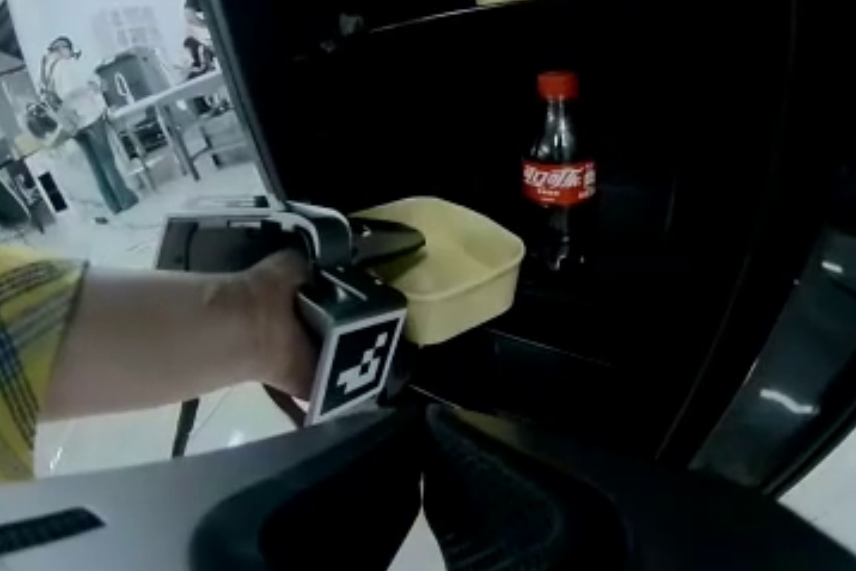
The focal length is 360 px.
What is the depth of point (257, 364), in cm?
14.9
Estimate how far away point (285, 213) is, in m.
0.184
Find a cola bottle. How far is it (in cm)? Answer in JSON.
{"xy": [555, 175], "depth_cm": 24.0}
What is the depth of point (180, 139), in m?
2.832
